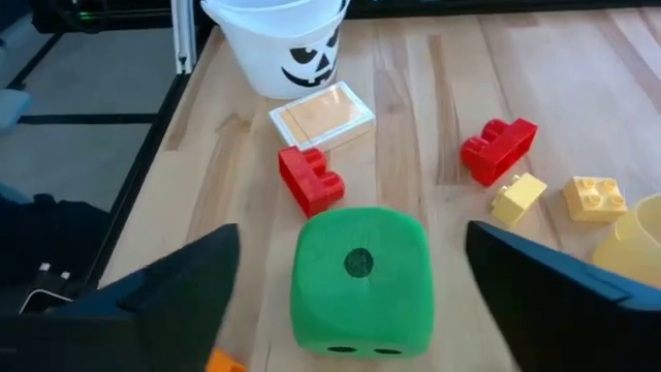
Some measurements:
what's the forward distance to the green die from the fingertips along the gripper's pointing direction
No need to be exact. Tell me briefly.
Approx. 6 cm.

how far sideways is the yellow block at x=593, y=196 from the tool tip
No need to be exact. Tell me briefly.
Close to 20 cm to the right.

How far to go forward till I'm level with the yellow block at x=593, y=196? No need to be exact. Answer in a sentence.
That'd be 15 cm.

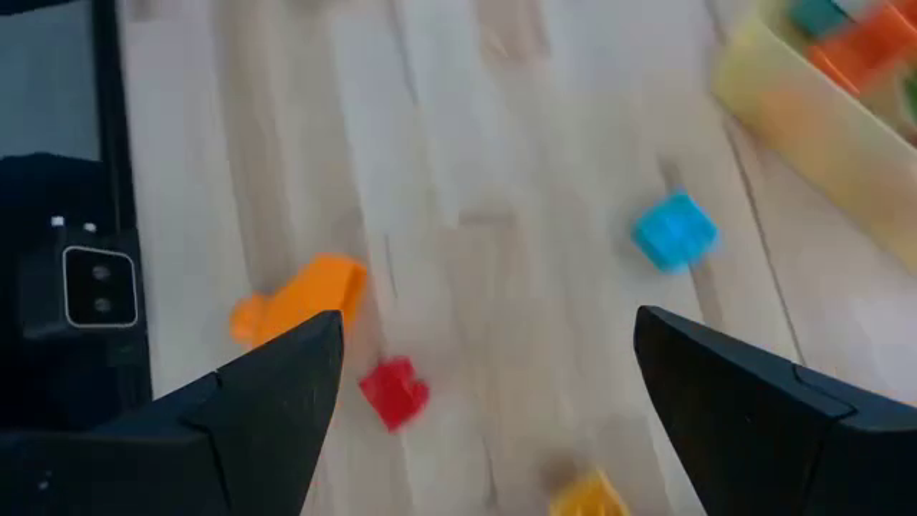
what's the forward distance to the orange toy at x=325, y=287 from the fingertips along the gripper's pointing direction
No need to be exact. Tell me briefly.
Approx. 13 cm.

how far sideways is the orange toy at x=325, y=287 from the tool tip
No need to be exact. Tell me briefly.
Close to 8 cm to the left.

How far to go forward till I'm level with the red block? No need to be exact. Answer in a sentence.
That'd be 10 cm.

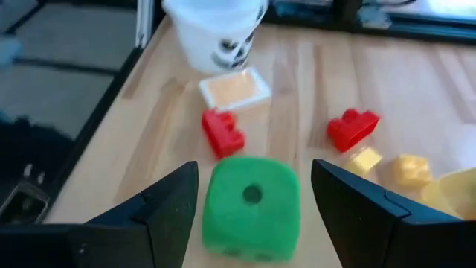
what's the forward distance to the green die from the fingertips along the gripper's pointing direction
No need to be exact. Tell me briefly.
Approx. 6 cm.

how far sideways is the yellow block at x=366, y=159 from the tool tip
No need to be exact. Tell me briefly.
Close to 14 cm to the right.

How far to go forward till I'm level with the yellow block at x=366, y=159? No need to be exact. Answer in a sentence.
That'd be 15 cm.

